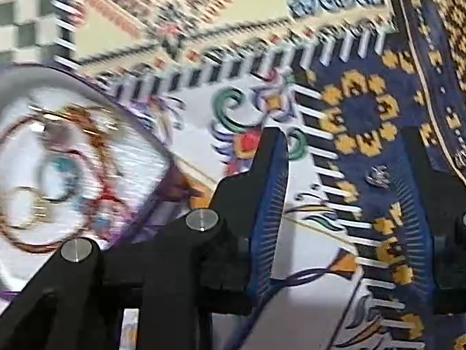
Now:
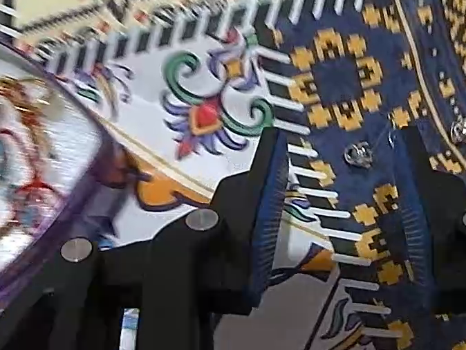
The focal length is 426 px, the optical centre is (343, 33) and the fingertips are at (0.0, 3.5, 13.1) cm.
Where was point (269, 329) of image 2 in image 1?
[301, 320]
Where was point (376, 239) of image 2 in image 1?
[393, 246]
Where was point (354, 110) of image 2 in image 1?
[374, 139]
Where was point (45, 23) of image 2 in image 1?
[103, 58]
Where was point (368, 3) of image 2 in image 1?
[386, 48]
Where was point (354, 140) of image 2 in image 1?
[374, 164]
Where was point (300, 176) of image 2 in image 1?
[328, 193]
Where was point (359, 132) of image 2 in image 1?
[378, 157]
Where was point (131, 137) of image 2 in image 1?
[183, 159]
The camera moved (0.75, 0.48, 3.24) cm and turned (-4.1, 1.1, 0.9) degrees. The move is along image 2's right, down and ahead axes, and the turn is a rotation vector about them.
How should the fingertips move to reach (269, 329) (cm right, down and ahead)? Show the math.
In image 1: (301, 320)
Lens distortion: noticeable, but triangulation still works here
With the camera's turn undone = (301, 320) rotated by (4.1, -1.1, -0.9) degrees = (299, 279)
Disparity in y = 279 - 329 = -50 px
Pixels from centre = 279 - 33 = 246 px
Depth = (focal length * move down - pixels from centre * move ahead) / disparity = (426 * 0.48 - 246 * 3.24) / (-50) = (204.48 - 797.04) / (-50) = -592.56 / (-50) = 11.9 cm
Right of the camera ~ -2.5 cm
Down from the camera ~ 10.2 cm
From the fingertips = (right, down, depth) - fingertips = (-2.5, 10.2, 11.9) - (0.0, 3.5, 13.1) = (-2.5, 6.7, -1.2) cm
Is that point where the fingertips would close? no
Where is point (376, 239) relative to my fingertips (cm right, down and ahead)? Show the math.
In image 1: (393, 246)
Lens distortion: too large to triangulate
Estimated depth ~ 14.2 cm
Right of the camera ~ 1.2 cm
Down from the camera ~ 7.5 cm
From the fingertips = (right, down, depth) - fingertips = (1.2, 7.5, 14.2) - (0.0, 3.5, 13.1) = (1.2, 4.0, 1.1) cm
Is that point where the fingertips would close? no
